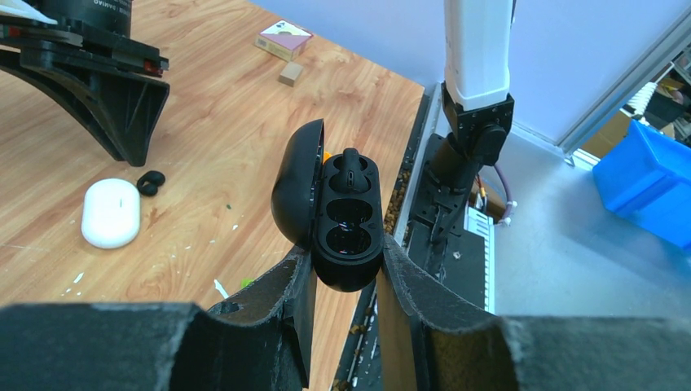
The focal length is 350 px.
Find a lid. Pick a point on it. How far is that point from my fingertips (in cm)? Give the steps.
Where the fingertips would meet: pixel (348, 240), depth ≈ 14.9 cm
Lid: pixel (293, 195), depth ≈ 10.9 cm
Ahead = object depth − fingertip depth = 10.9 − 14.9 = -4.0 cm
Right of the fingertips ≈ -1.6 cm
Down from the fingertips ≈ -1.9 cm
Distance = √(ahead² + right² + down²) = √((-4.0)² + (-1.6)² + (-1.9)²) = 4.7 cm
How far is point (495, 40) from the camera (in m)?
0.327
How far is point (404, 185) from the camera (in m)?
0.478
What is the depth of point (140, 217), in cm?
31.3
